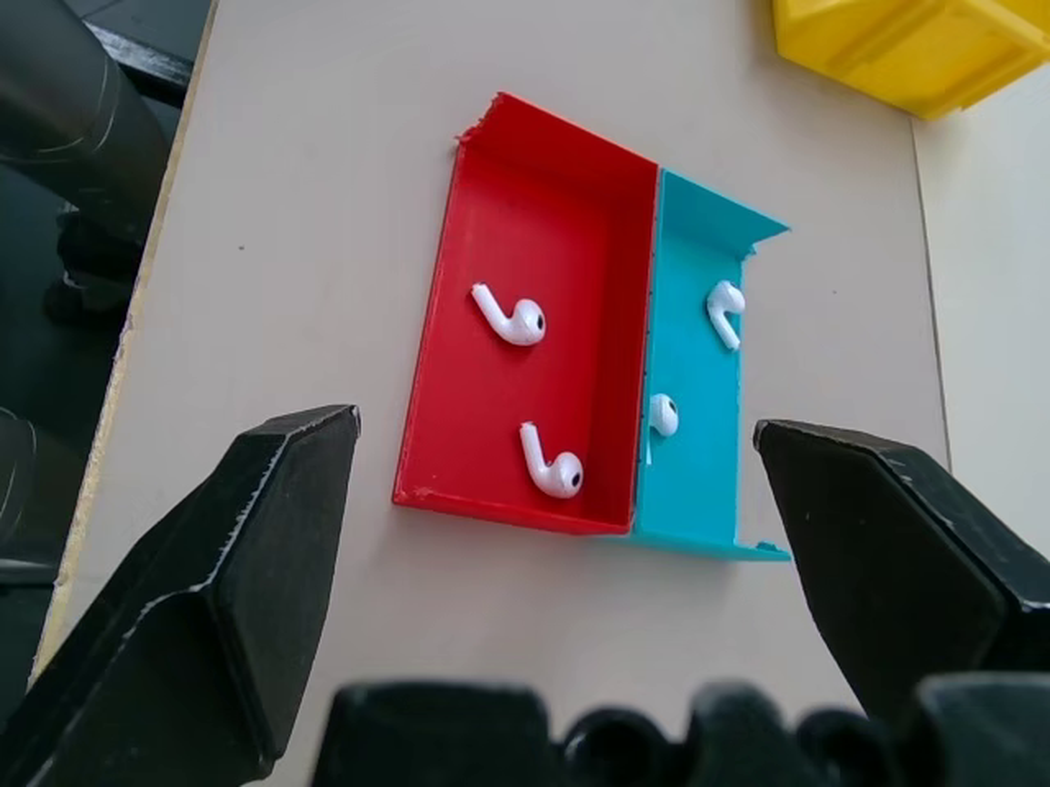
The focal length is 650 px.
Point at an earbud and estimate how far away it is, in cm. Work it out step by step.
Position in the image: (560, 479)
Edges: (522, 445), (578, 488)
Span in the image = √((578 - 522)² + (488 - 445)²) = 71 px
Physical span ≈ 2.6 cm
Distance = focal length · physical span / span in the image = 650 · 2.6 / 71 = 23.8 cm
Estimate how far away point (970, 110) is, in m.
0.445
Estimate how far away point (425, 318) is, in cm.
23.3
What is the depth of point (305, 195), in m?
0.226
